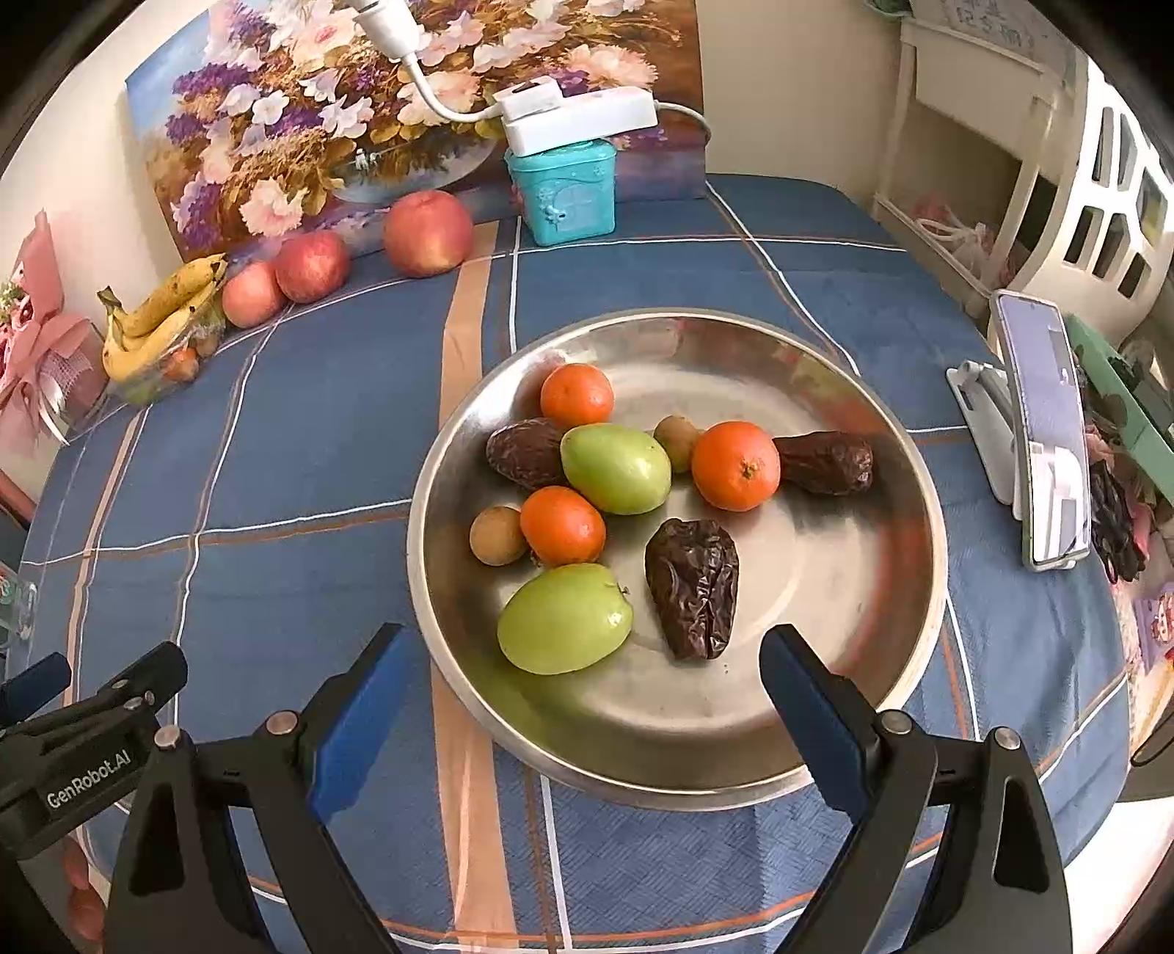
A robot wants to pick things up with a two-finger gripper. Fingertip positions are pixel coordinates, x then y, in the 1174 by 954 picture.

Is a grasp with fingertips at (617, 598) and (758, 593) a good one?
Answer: No

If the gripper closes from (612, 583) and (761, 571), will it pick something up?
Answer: No

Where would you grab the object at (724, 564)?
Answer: [[682, 689], [688, 514]]

